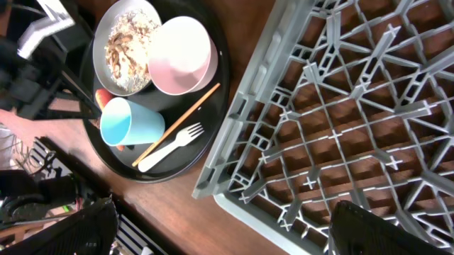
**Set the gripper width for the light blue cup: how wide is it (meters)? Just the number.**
0.065

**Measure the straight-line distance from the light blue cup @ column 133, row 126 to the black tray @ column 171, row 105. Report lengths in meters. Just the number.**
0.097

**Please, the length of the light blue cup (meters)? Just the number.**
0.101

